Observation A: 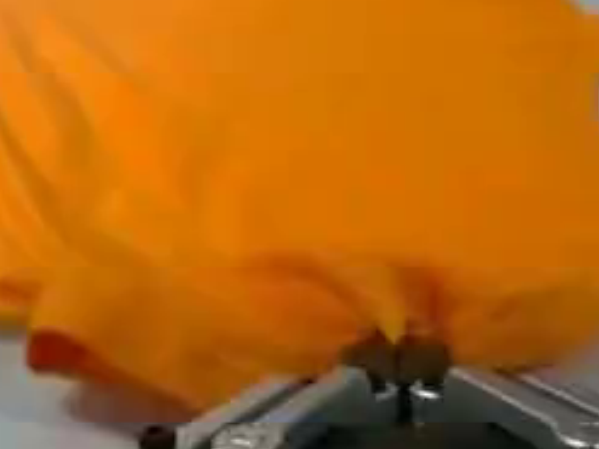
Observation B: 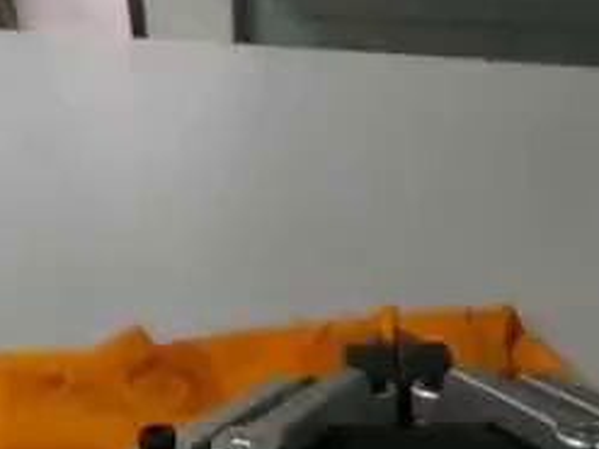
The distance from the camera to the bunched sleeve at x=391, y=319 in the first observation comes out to 266 mm.
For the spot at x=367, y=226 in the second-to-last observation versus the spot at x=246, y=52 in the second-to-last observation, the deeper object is the spot at x=246, y=52 in the second-to-last observation.
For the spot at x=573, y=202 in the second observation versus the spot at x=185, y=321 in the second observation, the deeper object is the spot at x=573, y=202 in the second observation.
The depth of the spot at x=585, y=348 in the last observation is 308 mm.
